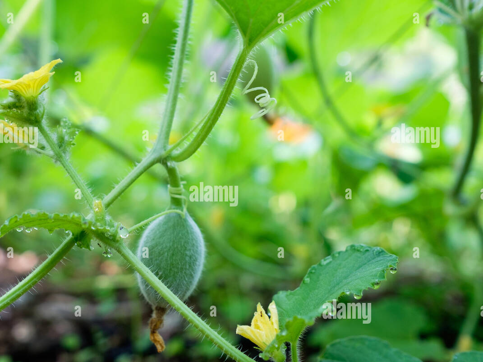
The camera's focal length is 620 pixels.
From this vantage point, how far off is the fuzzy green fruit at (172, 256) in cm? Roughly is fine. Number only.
28

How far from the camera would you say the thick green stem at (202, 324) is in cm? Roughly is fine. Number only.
25

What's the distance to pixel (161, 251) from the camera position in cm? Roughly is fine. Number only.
28

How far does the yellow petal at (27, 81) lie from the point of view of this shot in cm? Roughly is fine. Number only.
25

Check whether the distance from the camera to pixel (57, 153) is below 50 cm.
yes

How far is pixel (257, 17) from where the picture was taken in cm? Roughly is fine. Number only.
25

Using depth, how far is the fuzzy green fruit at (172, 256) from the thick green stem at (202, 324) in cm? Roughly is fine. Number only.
4

